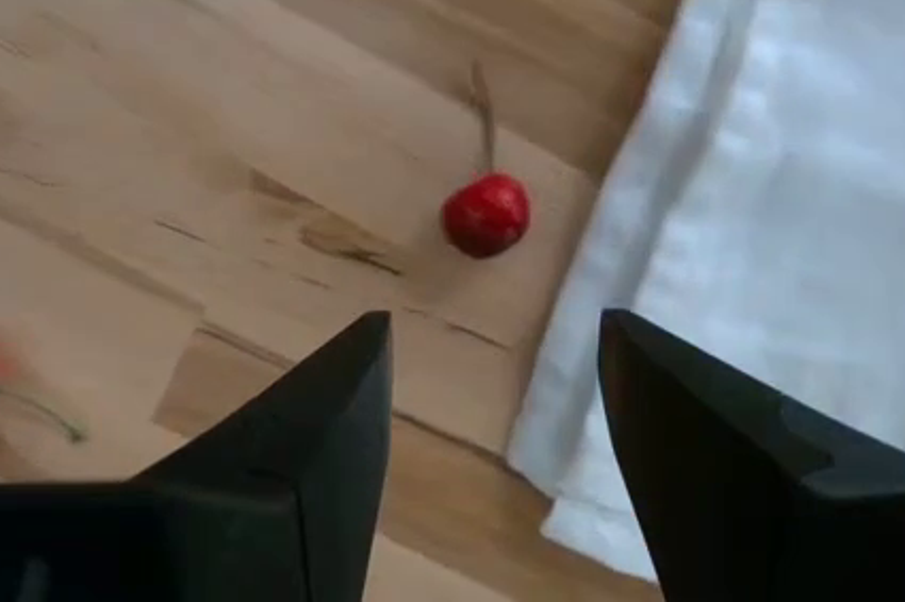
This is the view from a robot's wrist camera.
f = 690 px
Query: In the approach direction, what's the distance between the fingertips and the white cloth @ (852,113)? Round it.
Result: around 8 cm
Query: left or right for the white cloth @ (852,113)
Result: right
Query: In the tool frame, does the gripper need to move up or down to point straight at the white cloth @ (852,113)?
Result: up
